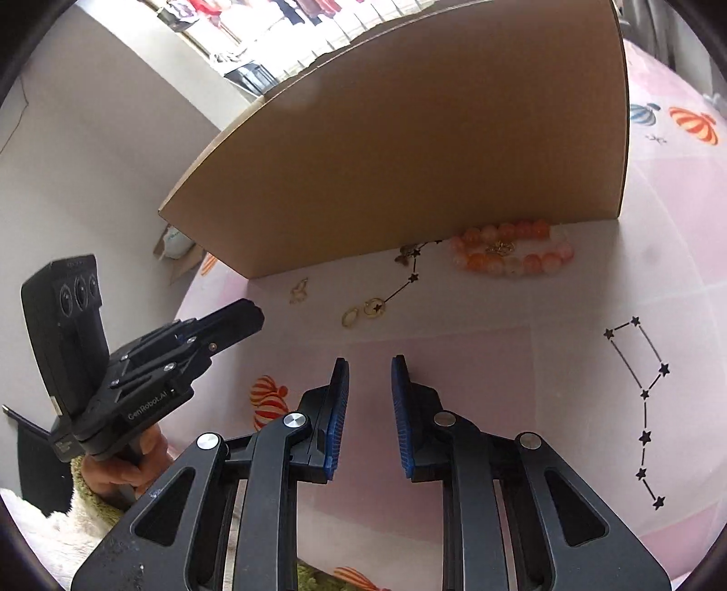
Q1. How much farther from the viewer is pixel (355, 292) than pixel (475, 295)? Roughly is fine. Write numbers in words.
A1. Forty-six millimetres.

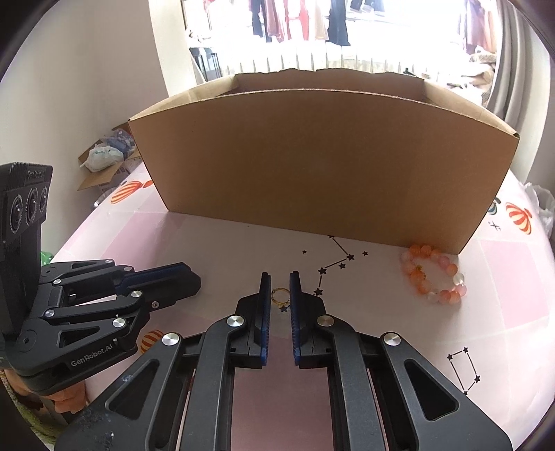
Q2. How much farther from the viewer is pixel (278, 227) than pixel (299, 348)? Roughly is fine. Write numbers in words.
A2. One hundred eleven millimetres.

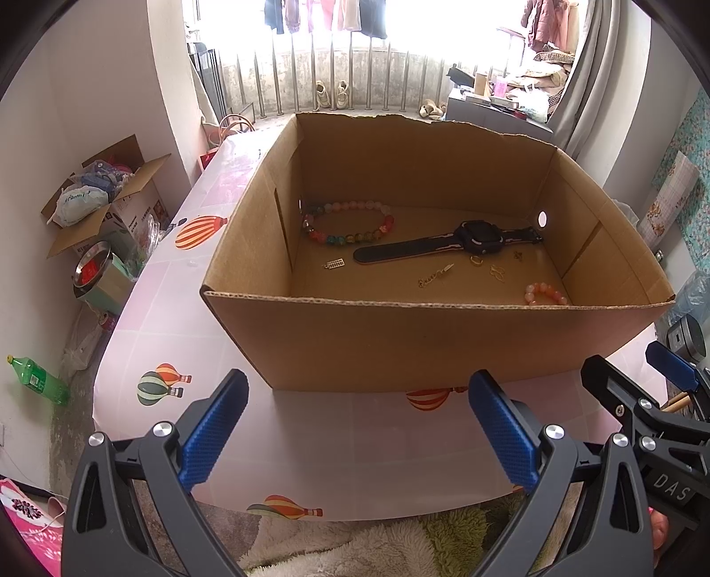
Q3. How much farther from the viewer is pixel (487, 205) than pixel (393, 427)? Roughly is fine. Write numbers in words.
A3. One hundred nineteen millimetres.

